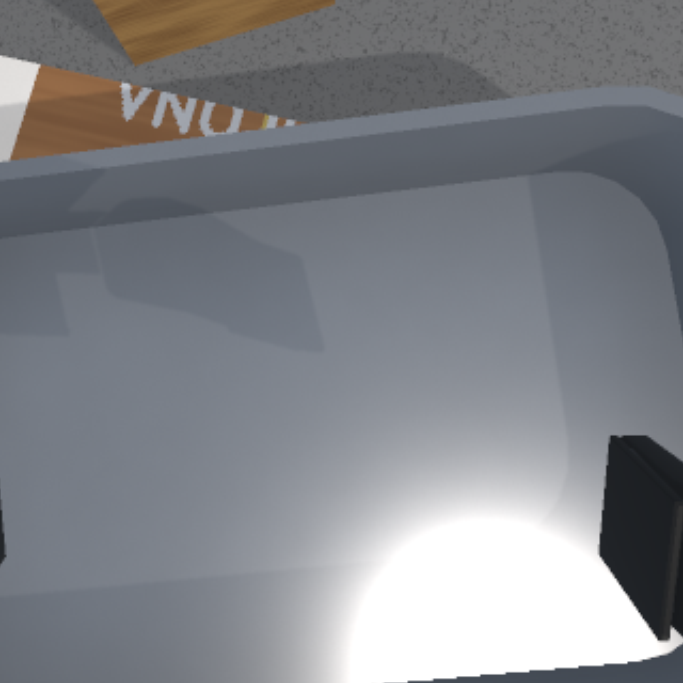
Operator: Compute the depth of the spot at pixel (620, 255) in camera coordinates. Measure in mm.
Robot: 227 mm.
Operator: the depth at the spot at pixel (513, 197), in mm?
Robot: 230 mm.
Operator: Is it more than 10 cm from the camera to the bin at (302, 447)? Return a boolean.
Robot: True
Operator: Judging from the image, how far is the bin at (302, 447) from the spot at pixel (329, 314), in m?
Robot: 0.039 m.
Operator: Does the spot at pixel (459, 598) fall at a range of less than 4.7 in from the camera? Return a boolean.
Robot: False
